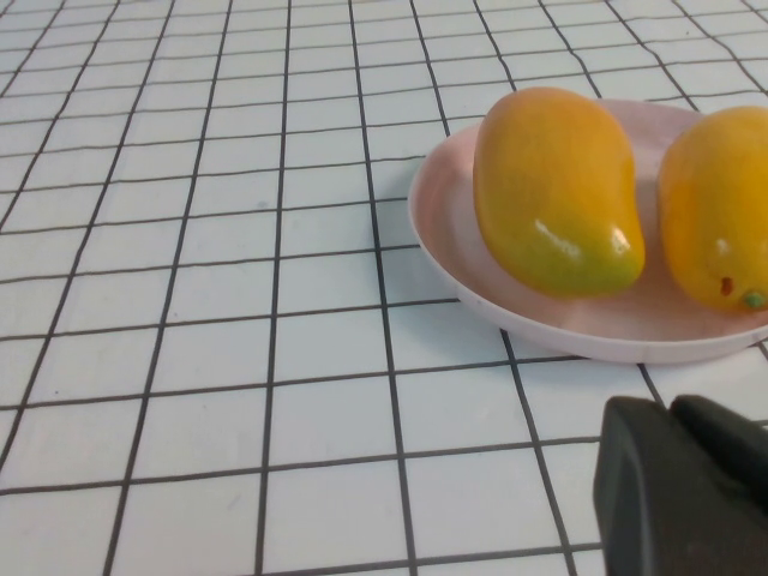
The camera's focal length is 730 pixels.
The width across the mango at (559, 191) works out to 0.063 m.
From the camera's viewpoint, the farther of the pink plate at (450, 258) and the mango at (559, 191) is the pink plate.
